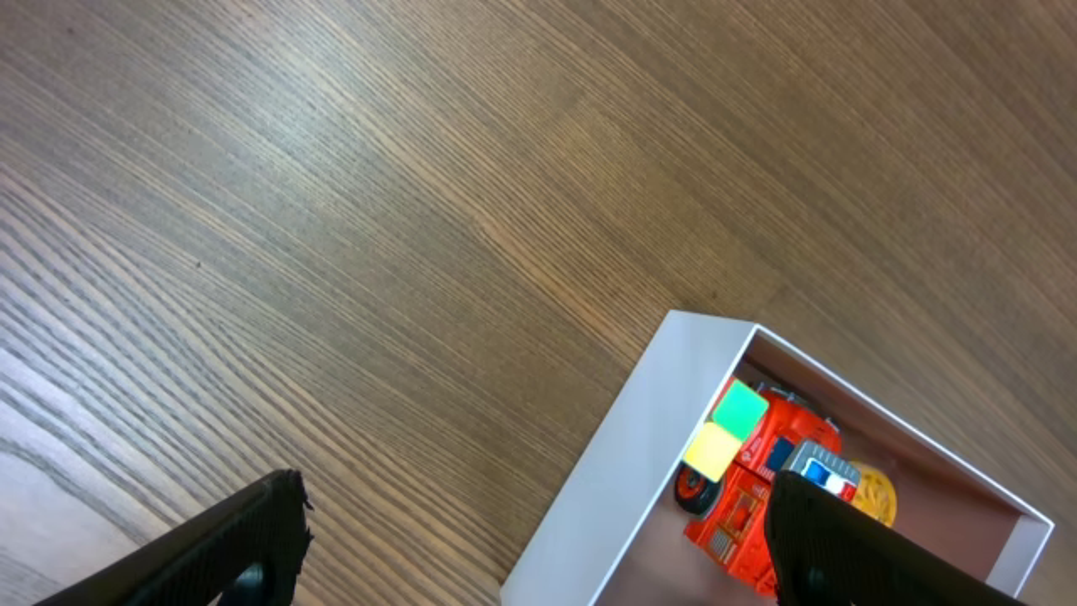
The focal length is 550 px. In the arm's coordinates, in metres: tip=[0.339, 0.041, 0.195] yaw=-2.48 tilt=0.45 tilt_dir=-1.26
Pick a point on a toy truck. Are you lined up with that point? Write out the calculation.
Toy truck: pixel (795, 436)
Spot straight below the gripper: (474, 352)
Gap right in the image ≈ 0.170 m
Gap up in the image ≈ -0.042 m
Image right, in the arm's axes = (cos(yaw), sin(yaw)) = (cos(-2.48), sin(-2.48)) = (-0.789, -0.614)
Image up, in the arm's axes = (-sin(yaw), cos(yaw)) = (0.614, -0.789)
Move = gap right × image right + gap up × image up = 0.170 × (-0.789, -0.614) + (-0.042) × (0.614, -0.789) = (-0.160, -0.071) m
Target = tip + move = (0.339, 0.041) + (-0.160, -0.071) = (0.179, -0.030) m
Distance to move = √((-0.160)² + (-0.071)²) = 0.175 m
Lined up (within 0.02 m)? 0.175 ≥ 0.02, so no
